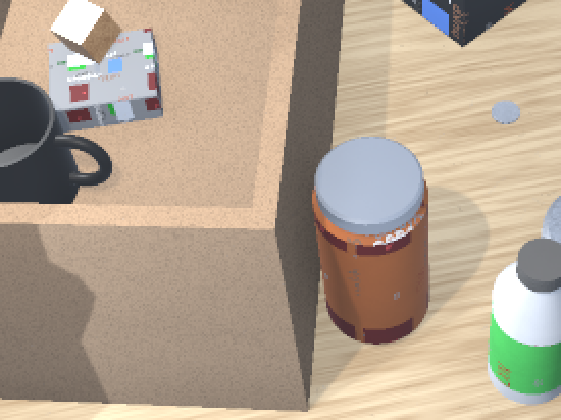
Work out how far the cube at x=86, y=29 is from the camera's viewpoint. From the viewpoint of this photo, the cube at x=86, y=29 is 37.9 in away.
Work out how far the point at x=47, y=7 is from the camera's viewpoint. From the viewpoint of this photo, the point at x=47, y=7 is 42.2 in away.
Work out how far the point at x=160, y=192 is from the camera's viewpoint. From the viewpoint of this photo, the point at x=160, y=192 is 37.3 in away.
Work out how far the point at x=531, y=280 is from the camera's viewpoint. From the viewpoint of this photo, the point at x=531, y=280 is 28.5 in away.
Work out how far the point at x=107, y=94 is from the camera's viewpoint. From the viewpoint of this photo, the point at x=107, y=94 is 38.2 in away.
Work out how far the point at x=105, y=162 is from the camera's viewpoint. From the viewpoint of this photo, the point at x=105, y=162 is 35.6 in away.
